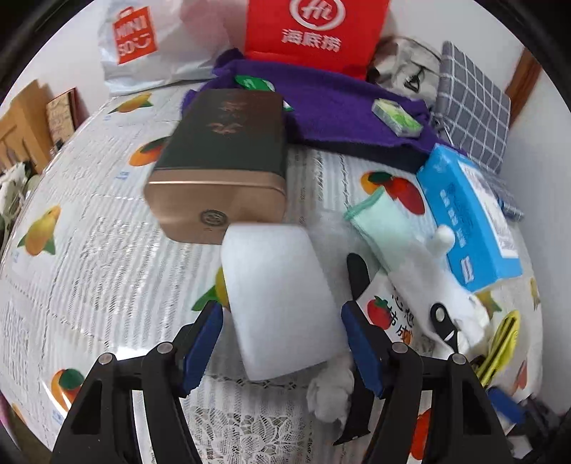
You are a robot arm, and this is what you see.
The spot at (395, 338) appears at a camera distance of 4.8 inches.
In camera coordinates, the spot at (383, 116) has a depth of 10.5 inches.
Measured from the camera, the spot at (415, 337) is 5.3 inches away.
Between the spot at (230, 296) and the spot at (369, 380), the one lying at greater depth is the spot at (230, 296).
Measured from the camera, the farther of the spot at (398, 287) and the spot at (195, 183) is the spot at (398, 287).
